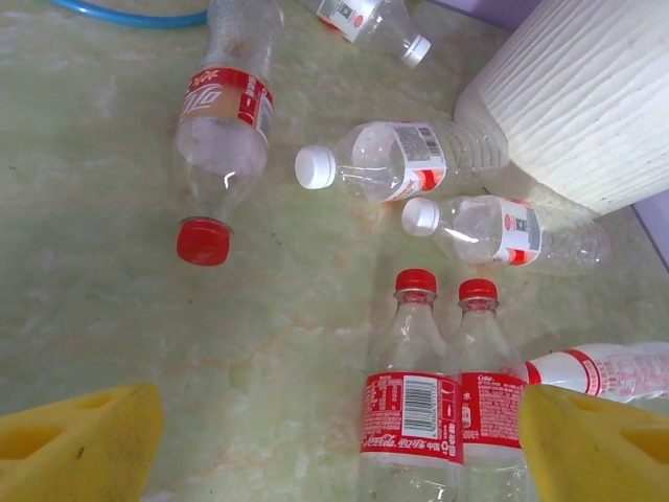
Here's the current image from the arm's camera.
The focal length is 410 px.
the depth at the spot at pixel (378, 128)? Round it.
33cm.

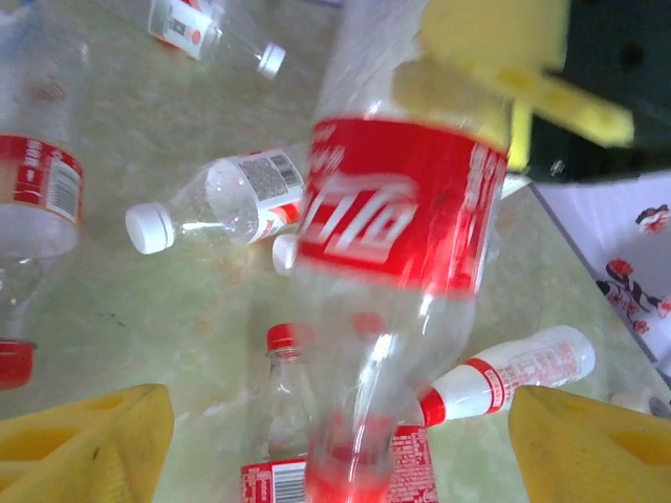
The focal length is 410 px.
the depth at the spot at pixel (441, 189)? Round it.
11cm.

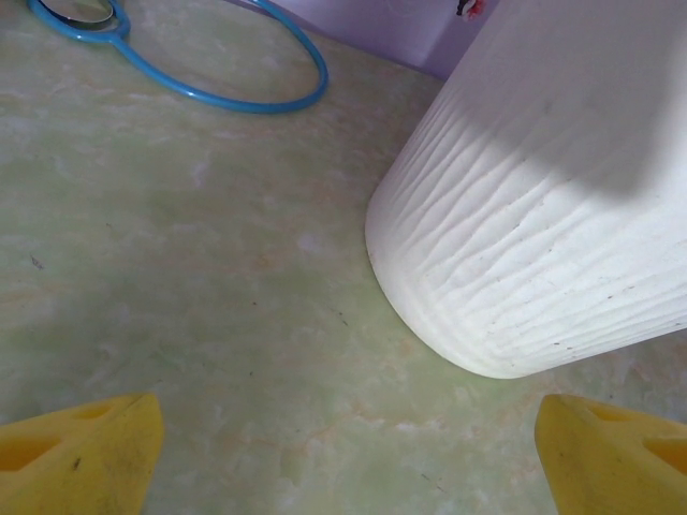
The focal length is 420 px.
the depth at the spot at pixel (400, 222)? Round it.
29cm.

